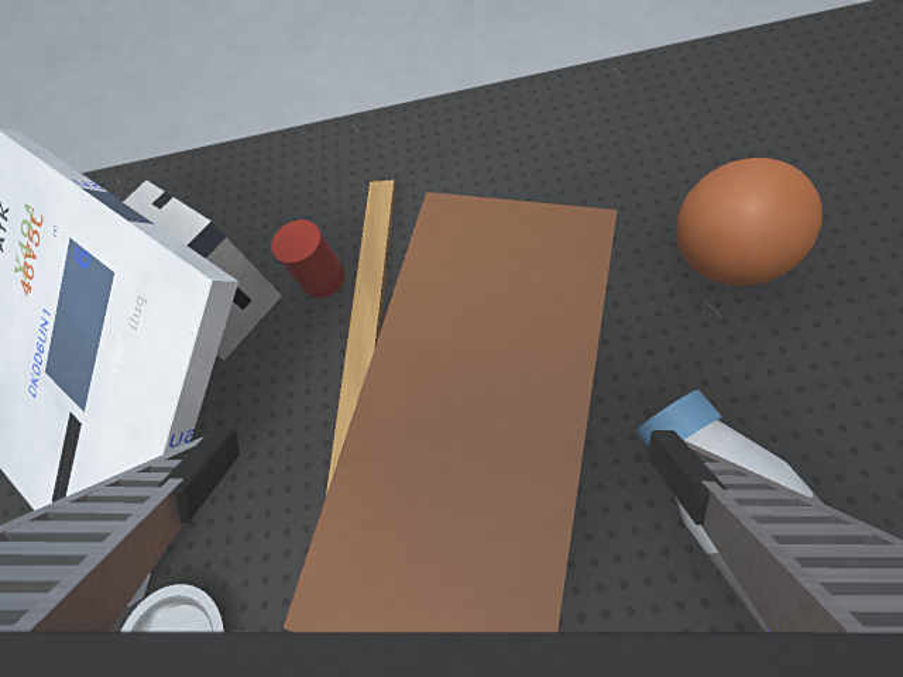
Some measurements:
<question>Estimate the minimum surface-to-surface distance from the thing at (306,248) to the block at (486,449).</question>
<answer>around 77 millimeters</answer>
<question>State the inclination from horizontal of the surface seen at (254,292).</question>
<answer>around 90 deg</answer>
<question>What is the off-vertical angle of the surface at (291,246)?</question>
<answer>around 90 deg</answer>
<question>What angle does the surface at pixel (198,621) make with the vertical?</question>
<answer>around 89 deg</answer>
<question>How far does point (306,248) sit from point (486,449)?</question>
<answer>around 163 millimeters</answer>
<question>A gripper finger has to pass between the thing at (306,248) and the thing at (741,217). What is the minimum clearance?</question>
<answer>around 174 millimeters</answer>
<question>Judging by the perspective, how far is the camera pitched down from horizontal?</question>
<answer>around 64 deg</answer>
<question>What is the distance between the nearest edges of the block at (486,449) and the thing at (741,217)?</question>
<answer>around 58 millimeters</answer>
